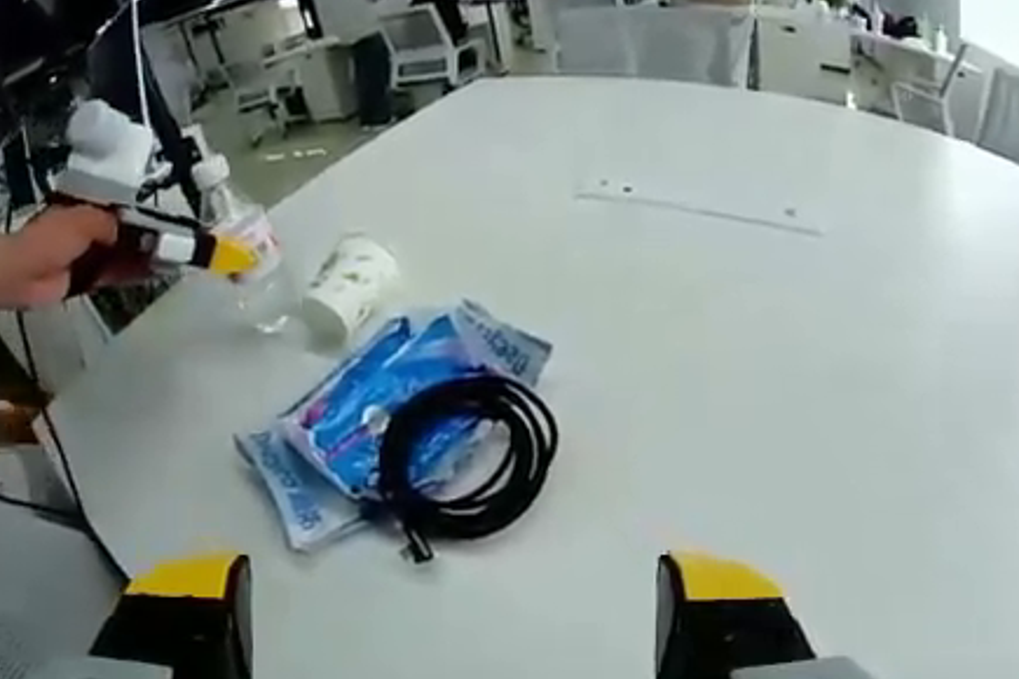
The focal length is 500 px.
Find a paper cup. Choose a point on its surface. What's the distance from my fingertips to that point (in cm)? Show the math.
Where the fingertips would meet: at (480, 541), depth ≈ 12.8 cm
Paper cup: at (352, 284), depth ≈ 41.2 cm
Forward = object depth - fingertip depth = 41.2 - 12.8 = 28.4 cm
Right of the fingertips ≈ -8.4 cm
Down from the fingertips ≈ -10.2 cm
Distance = sqrt(forward^2 + right^2 + down^2) = sqrt(28.4^2 + (-8.4)^2 + (-10.2)^2) = 31.3 cm
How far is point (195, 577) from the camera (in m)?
0.09
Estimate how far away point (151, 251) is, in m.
0.33
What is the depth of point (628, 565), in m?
0.23
